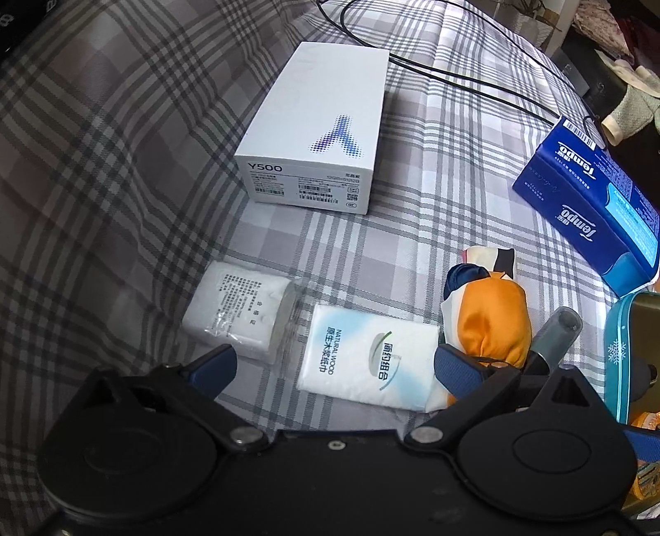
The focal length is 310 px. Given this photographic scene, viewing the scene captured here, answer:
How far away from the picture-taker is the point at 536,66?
36.1 cm

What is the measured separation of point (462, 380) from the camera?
10.7cm

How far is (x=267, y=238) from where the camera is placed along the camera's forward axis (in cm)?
22.3

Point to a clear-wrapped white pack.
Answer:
[239, 309]

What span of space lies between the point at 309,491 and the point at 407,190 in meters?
0.230

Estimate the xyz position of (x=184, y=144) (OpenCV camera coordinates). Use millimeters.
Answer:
(-106, -88, 180)

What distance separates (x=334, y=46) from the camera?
24.8 cm

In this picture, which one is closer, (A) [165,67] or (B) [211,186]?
(A) [165,67]

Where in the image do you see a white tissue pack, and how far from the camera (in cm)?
[367,359], 16.1 cm

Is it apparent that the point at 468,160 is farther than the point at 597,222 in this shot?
Yes

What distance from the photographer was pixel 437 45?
33.8cm

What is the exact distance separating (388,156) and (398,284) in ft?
0.393

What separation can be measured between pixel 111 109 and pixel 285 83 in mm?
145

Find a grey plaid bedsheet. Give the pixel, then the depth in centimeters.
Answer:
[124,165], 13.2 centimeters

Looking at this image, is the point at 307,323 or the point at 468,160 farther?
the point at 468,160

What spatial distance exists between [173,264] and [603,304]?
350mm

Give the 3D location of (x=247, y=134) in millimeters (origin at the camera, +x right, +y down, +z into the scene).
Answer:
(-63, -96, 194)

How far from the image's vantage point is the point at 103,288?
0.438 feet

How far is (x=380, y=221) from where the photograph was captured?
0.751ft

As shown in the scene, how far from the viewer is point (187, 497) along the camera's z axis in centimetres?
3.9
